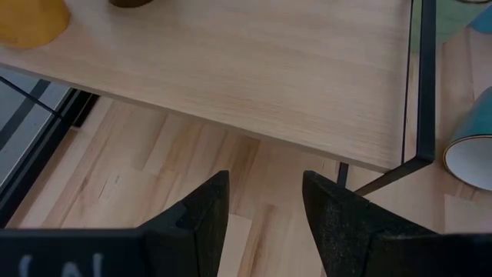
To get my fingers lined up with the ribbed teal ceramic mug @ [469, 150], which way and how far do I move sideways? right 10.3 in
How big is the gap between the gripper tips and the orange mug @ [34, 19]? 10.2 in
How deep is the ribbed teal ceramic mug @ [469, 150] relative to the fingertips, in the gripper's pointing direction? 7.2 in
